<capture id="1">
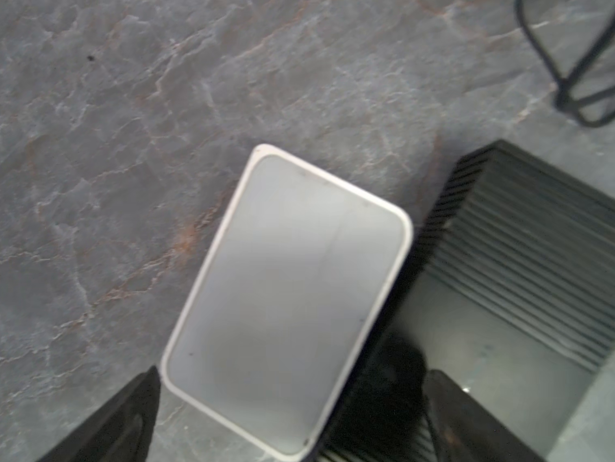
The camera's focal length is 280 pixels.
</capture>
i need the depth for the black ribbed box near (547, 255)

9.4 centimeters.

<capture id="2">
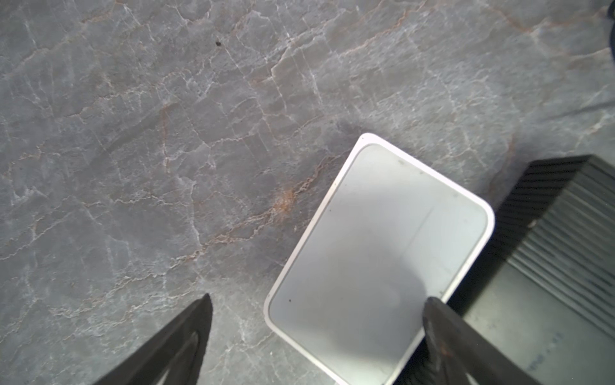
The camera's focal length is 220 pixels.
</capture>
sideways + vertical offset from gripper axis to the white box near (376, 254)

3.2 centimeters right; 1.6 centimeters up.

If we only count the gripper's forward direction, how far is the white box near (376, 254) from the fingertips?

1.8 centimeters.

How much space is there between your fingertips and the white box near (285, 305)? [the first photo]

2.8 centimeters.

